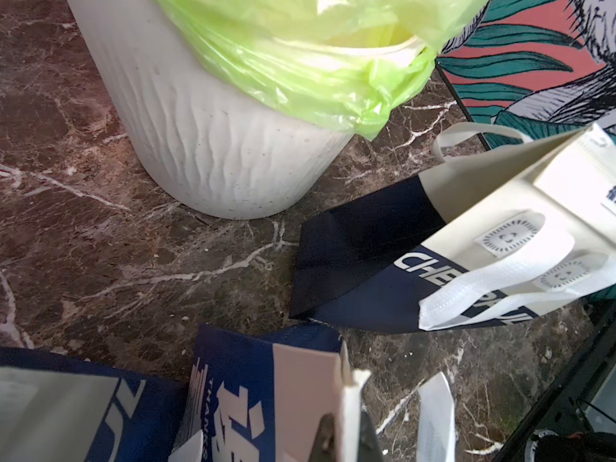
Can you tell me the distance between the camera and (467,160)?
0.608ft

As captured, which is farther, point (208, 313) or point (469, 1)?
point (208, 313)

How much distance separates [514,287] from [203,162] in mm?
230

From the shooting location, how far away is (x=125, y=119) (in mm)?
275

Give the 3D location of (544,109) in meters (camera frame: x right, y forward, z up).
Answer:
(0.387, 0.507, 0.186)

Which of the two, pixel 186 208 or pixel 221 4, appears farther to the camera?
pixel 186 208

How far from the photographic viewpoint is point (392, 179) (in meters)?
0.457

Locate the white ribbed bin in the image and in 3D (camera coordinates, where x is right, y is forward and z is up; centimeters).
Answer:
(202, 125), at (-6.4, 21.4, 6.1)

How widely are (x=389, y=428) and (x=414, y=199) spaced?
0.827 ft

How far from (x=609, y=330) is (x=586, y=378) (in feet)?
0.359

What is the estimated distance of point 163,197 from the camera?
36.0 centimetres

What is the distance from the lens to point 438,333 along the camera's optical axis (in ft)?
1.301

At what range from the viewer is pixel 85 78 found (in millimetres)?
379

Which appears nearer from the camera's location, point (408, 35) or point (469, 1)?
point (469, 1)

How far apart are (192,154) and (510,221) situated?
0.700 feet

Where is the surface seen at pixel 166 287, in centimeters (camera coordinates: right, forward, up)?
(-13.5, 33.1, -5.2)

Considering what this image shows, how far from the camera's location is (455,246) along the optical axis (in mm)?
176

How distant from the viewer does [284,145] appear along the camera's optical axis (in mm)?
231
